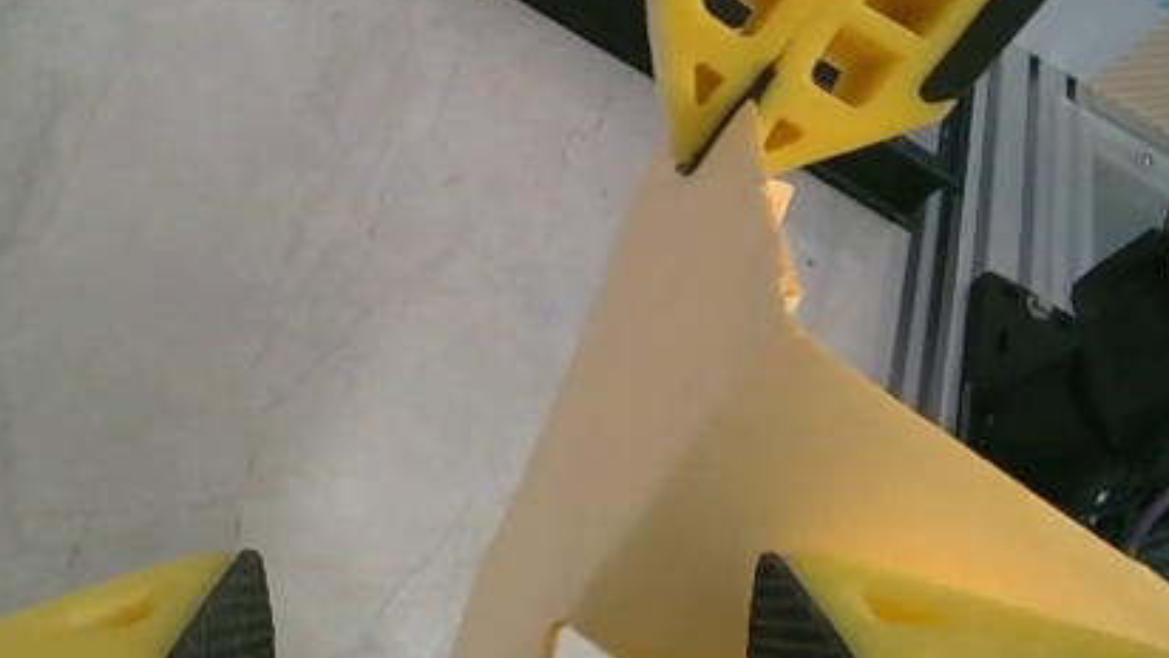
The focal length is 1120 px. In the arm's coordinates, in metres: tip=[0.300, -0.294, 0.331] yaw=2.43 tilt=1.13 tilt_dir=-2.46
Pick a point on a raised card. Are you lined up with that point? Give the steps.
Raised card: pixel (744, 475)
Going straight down, the gripper lands: below the image
Offset right in the image ~ 0.025 m
Offset up in the image ~ 0.015 m
Image right, in the arm's axes = (cos(yaw), sin(yaw)) = (cos(2.43), sin(2.43)) = (-0.757, 0.653)
Image up, in the arm's axes = (-sin(yaw), cos(yaw)) = (-0.653, -0.757)
Move = offset right * image right + offset up * image up = 0.025 * (-0.757, 0.653) + 0.015 * (-0.653, -0.757) = (-0.029, 0.005) m
Goal = tip + move = (0.300, -0.294) + (-0.029, 0.005) = (0.271, -0.289) m
Distance to move = sqrt((-0.029)**2 + 0.005**2) = 0.029 m
Lined up (within 0.02 m)? 0.029 >= 0.02, so no
